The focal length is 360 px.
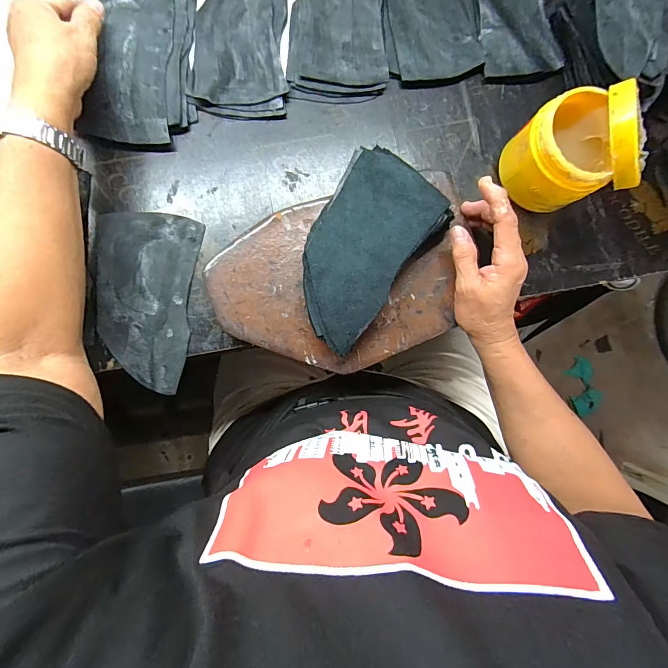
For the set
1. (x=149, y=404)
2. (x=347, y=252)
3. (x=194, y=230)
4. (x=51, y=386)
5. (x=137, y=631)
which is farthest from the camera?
(x=149, y=404)

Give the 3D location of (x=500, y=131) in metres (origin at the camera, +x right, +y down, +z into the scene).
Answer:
(0.191, -0.233, 0.401)

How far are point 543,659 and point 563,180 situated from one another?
1.148 ft

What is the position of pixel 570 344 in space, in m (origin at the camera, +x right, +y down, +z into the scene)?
(0.753, 0.030, 1.139)

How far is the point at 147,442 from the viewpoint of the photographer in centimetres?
106.2

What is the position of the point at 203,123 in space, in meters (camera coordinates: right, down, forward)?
(-0.137, -0.223, 0.376)

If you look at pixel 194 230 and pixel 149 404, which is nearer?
pixel 194 230

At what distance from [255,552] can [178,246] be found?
0.287 metres

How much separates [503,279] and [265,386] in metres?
0.339

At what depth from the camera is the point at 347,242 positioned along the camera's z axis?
32.8cm

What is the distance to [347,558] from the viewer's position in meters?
0.203

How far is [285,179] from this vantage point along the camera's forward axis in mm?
381

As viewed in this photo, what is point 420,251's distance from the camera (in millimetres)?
366

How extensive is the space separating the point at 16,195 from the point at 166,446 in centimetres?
95.0

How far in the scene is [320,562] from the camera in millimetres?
201

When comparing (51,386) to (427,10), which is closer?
(51,386)

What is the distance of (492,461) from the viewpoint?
271 millimetres

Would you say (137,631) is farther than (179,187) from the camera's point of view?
No

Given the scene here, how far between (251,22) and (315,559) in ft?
1.609

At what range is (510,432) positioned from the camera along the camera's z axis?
14.42 inches

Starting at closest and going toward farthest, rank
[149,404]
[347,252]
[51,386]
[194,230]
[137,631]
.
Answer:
[137,631], [51,386], [347,252], [194,230], [149,404]

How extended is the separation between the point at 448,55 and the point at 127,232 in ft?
1.295

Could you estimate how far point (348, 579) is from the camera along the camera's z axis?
19.4 centimetres
